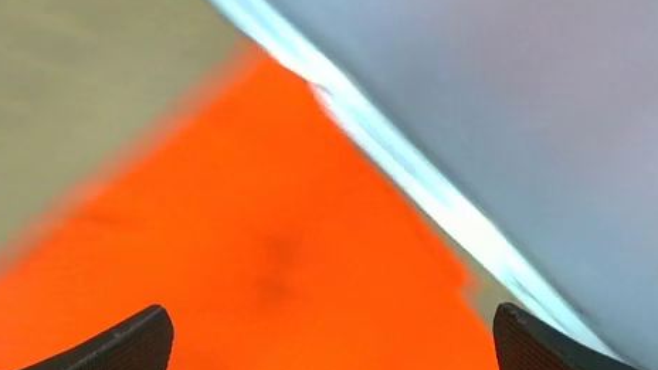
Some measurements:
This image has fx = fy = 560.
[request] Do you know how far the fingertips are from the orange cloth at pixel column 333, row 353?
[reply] Approx. 17.1 centimeters.
